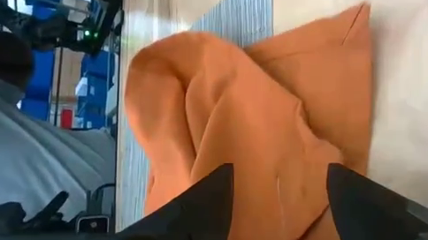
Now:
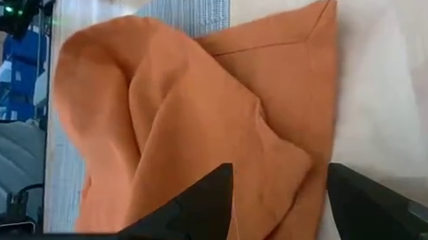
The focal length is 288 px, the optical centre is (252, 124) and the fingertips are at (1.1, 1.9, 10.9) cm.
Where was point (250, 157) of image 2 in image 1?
[293, 154]
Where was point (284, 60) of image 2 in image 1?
[322, 64]
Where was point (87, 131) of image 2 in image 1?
[152, 135]
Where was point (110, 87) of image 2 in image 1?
[169, 95]
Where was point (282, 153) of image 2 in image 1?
[319, 150]
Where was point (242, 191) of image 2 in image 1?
[287, 184]
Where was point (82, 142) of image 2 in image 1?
[147, 144]
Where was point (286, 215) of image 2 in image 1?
[327, 207]
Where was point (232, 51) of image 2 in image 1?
[275, 58]
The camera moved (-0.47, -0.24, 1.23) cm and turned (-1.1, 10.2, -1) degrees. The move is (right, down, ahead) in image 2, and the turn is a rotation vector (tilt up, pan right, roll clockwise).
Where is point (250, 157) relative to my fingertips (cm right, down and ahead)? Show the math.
Same point in image 1: (293, 154)
Lens distortion: small
Corrected for the turn = (293, 154) rotated by (1.1, -10.2, 1) degrees = (241, 148)
Parallax in x = 241 - 250 = -9 px, too small to triangulate
Depth ≈ 13.2 cm
Right of the camera = (x - centre x) * depth / focal length = (250 - 252) * 13.2 / 288 = -0.1 cm
Down from the camera = (y - centre y) * depth / focal length = (157 - 124) * 13.2 / 288 = 1.5 cm
From the fingertips = (right, down, depth) - fingertips = (-0.1, 1.5, 13.2) - (1.1, 1.9, 10.9) = (-1.2, -0.4, 2.3) cm
Is that point where the fingertips would close? no
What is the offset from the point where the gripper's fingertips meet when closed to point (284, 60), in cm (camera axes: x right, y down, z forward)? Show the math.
Same point in image 1: (322, 64)
Lens distortion: small
Corrected for the turn = (322, 64) rotated by (1.1, -10.2, 1) degrees = (271, 61)
Parallax in x = 271 - 284 = -13 px
Pixels from centre = 271 - 252 = 19 px
Depth = (focal length * move right - pixels from centre * move ahead) / parallax = (288 * (-0.47) - 19 * 1.23) / (-13) = (-135.36 - 23.37) / (-13) = -158.73 / (-13) = 12.2 cm
Right of the camera = (x - centre x) * depth / focal length = (284 - 252) * 12.2 / 288 = 1.4 cm
Down from the camera = (y - centre y) * depth / focal length = (60 - 124) * 12.2 / 288 = -2.7 cm
From the fingertips = (right, down, depth) - fingertips = (1.4, -2.7, 12.2) - (1.1, 1.9, 10.9) = (0.3, -4.6, 1.3) cm
Is that point where the fingertips would close? no
